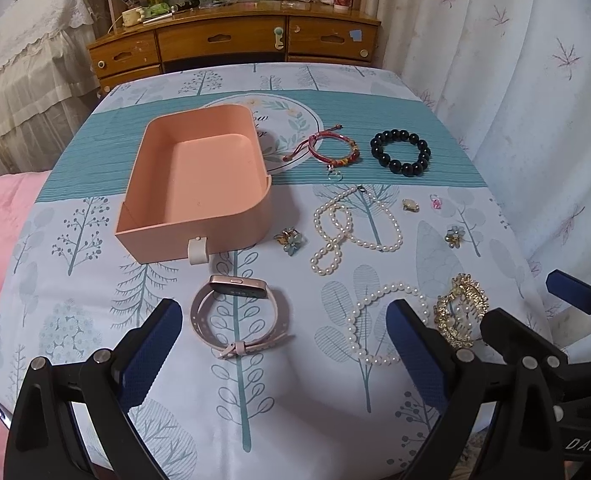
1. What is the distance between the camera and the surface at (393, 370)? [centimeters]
around 19.7 cm
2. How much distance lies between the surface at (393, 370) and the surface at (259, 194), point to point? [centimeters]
around 22.7 cm
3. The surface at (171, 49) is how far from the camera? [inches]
around 32.7 in
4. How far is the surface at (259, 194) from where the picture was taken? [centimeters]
around 29.0 cm
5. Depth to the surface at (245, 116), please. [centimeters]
around 31.7 cm
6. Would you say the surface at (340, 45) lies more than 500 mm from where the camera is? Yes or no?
yes
